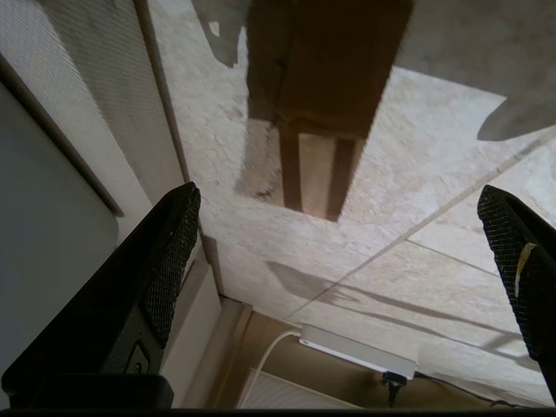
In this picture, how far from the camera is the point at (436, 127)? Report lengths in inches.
Its depth is about 4.8 inches.
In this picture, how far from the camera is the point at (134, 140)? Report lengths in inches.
Its depth is about 6.3 inches.
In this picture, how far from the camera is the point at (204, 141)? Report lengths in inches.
Its depth is about 7.5 inches.
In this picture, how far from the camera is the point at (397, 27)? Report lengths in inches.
Its depth is about 3.8 inches.
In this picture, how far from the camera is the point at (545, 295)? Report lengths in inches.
Its depth is about 3.0 inches.
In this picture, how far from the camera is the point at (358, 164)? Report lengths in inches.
Its depth is about 6.3 inches.
